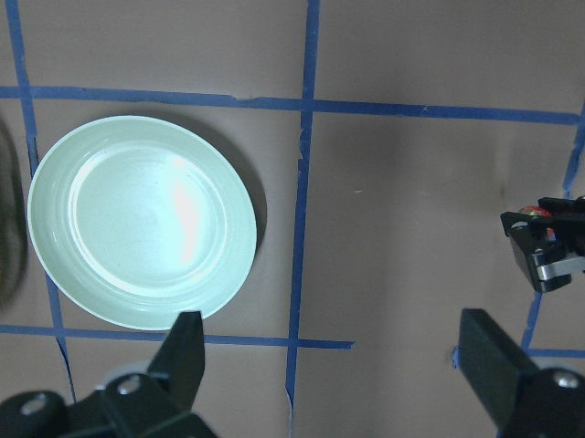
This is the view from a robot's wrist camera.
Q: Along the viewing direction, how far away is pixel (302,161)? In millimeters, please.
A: 374 mm
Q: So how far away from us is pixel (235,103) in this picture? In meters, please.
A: 0.359 m
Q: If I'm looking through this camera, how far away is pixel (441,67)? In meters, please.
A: 0.350 m
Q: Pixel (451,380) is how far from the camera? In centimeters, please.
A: 45.0 cm
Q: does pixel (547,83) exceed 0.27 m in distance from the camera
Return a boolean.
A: True
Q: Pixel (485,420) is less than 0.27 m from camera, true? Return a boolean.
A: False
